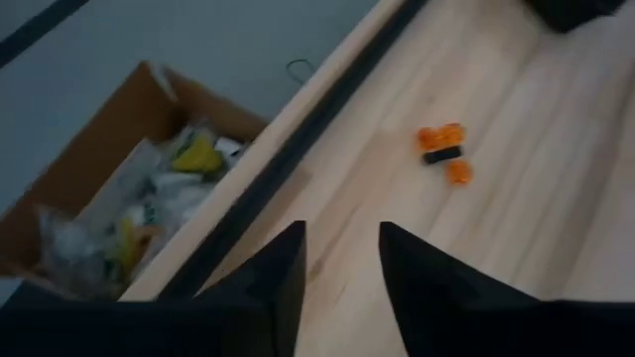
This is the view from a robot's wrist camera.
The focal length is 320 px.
Input: Roughly how far is the cardboard box at (119, 188) from pixel (89, 123) in the actual scene? A rough figure will do. Don't use digits.
Output: One hundred eight millimetres.
Input: Estimate the true distance between pixel (204, 26) and pixel (541, 199). A rough figure will do. Don't use digits.
Output: One thousand one hundred sixty-nine millimetres.
Input: How far from pixel (51, 110) is pixel (288, 42)? A rough figure will do. Don't use digits.
Output: Eight hundred six millimetres.
